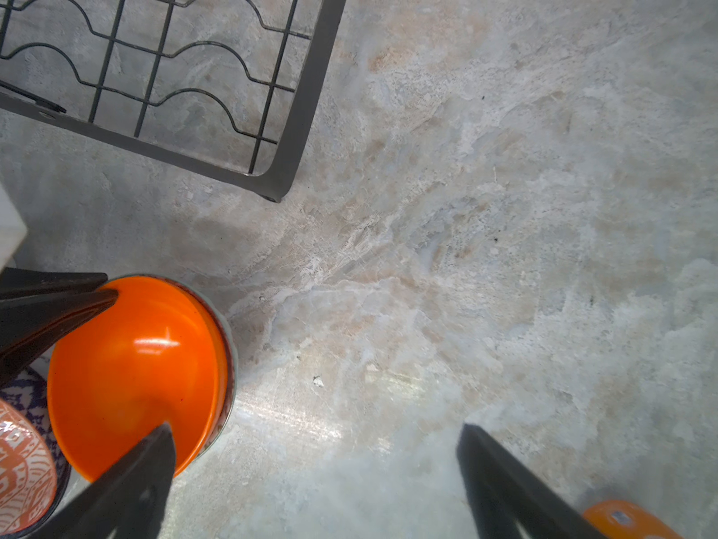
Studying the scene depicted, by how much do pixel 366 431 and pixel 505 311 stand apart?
0.443 ft

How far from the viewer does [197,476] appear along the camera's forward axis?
0.229 meters

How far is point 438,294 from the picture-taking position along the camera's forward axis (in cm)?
23.8

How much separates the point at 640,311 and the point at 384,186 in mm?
200

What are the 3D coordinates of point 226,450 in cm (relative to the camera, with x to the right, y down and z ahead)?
(-10.7, 13.7, 23.0)

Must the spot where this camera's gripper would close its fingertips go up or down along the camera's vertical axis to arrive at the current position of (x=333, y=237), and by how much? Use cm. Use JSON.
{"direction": "up", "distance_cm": 7.4}

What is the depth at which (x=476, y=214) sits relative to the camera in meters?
0.238

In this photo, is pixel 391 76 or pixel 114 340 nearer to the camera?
pixel 114 340

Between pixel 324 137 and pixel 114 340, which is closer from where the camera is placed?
pixel 114 340

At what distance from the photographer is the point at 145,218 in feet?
0.738

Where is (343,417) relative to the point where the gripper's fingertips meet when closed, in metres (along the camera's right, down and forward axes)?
(0.001, 0.058, 0.141)

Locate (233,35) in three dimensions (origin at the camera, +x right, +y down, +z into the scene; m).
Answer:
(-0.100, -0.173, 0.226)

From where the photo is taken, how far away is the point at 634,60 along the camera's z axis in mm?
243

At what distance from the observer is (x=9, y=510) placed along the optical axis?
6.93 inches

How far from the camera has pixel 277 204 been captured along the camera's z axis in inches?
9.08

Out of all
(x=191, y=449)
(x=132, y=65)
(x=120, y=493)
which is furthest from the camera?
(x=132, y=65)

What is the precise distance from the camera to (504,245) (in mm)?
240

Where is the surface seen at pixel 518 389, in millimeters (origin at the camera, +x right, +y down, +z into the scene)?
(115, 83, 241)

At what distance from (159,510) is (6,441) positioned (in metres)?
0.235

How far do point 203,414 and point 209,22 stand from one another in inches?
10.72

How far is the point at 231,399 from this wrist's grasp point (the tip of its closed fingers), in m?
0.112

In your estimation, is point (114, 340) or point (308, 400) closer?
point (114, 340)

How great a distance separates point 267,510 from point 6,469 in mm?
194

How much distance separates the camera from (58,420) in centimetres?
15.0

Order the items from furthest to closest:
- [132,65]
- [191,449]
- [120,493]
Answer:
1. [132,65]
2. [191,449]
3. [120,493]

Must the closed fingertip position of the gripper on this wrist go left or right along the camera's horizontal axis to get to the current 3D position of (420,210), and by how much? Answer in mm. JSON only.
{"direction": "right", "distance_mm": 58}

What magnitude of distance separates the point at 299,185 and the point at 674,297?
0.914 ft
